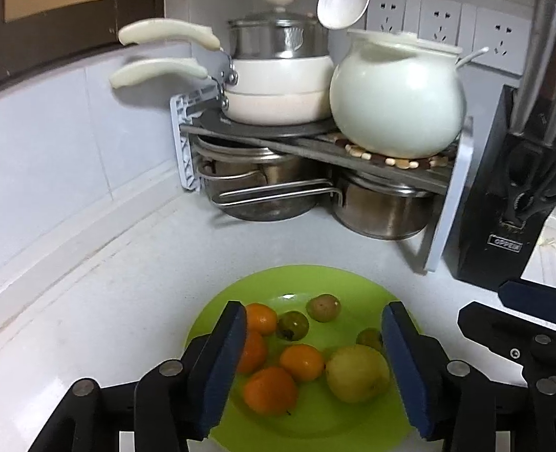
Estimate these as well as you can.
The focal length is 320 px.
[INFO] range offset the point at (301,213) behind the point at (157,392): 39.5 cm
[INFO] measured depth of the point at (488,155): 30.4 cm
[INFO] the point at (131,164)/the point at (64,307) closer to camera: the point at (64,307)
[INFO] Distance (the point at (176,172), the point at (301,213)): 21.8 cm
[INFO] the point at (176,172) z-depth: 50.0 cm
